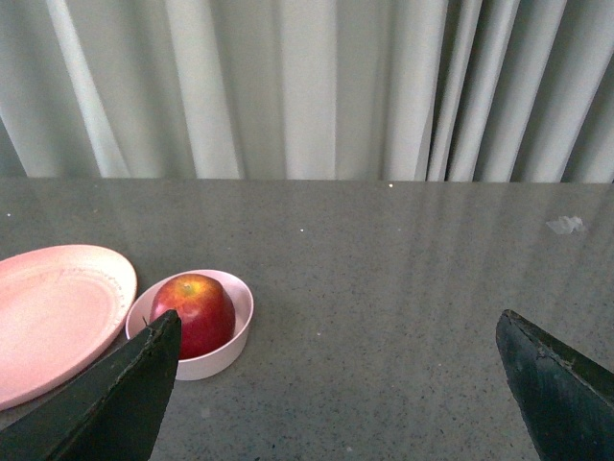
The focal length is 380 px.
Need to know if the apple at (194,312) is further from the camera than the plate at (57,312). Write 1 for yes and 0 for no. 0
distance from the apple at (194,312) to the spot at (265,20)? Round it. Around 0.47 meters.
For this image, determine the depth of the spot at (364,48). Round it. Roughly 0.59 meters from the viewpoint.
